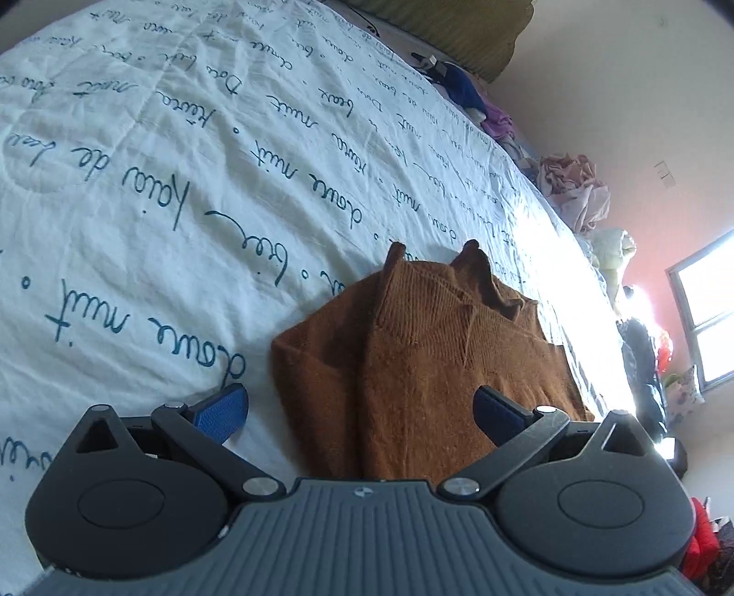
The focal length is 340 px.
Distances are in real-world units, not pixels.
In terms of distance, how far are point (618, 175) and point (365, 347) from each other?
2.325 m

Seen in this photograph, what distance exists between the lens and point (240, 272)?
0.527 ft

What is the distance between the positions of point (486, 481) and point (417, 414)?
12.7cm

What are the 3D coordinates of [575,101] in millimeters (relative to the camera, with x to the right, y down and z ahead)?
(1351, -1297, 1546)

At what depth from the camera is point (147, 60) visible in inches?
6.30

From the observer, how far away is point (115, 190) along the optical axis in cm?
12.0

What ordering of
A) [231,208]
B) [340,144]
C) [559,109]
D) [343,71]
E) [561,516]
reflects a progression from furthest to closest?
[559,109] → [343,71] → [340,144] → [231,208] → [561,516]

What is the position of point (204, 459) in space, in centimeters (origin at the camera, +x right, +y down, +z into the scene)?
(-3.6, 3.5, 6.8)

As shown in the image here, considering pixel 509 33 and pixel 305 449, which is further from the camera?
pixel 509 33

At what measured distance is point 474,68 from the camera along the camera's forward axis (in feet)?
4.918

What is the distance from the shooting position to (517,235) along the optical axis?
1.606ft

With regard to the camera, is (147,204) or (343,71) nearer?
(147,204)

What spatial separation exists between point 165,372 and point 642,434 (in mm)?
166

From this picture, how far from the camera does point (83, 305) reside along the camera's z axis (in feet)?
0.334

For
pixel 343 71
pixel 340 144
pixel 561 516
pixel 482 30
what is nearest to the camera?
pixel 561 516

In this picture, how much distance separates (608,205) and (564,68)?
4.247 ft

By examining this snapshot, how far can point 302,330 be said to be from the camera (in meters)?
0.165

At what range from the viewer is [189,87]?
6.55 inches

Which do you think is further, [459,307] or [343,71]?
[343,71]

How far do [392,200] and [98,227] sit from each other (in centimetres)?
23.1

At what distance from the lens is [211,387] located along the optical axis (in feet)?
0.430

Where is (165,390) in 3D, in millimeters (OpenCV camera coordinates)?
(-78, 33, 117)

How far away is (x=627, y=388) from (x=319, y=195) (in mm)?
901
